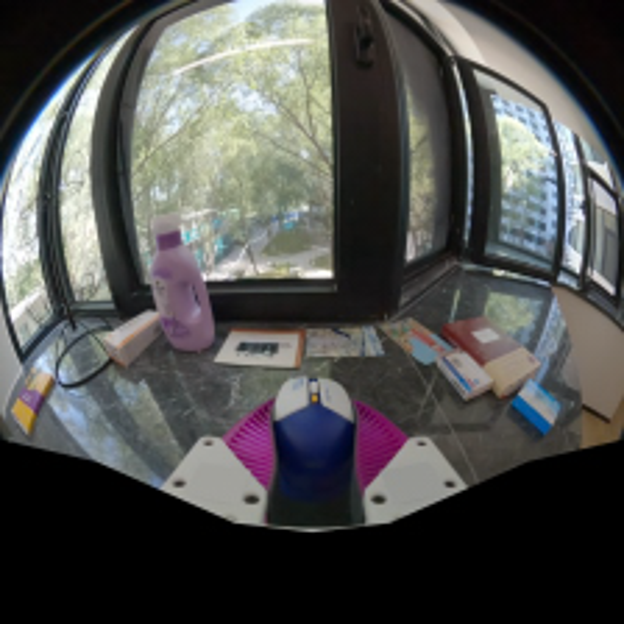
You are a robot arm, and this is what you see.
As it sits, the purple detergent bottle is 25.8 cm tall.
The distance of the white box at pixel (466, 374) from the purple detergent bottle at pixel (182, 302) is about 52.6 cm.
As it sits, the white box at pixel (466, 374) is 2.3 cm tall.
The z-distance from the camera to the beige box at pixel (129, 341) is 40.2 cm.
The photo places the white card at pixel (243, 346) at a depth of 46.7 cm.
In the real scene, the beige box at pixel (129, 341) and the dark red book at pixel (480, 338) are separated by 73.4 cm, point to point.
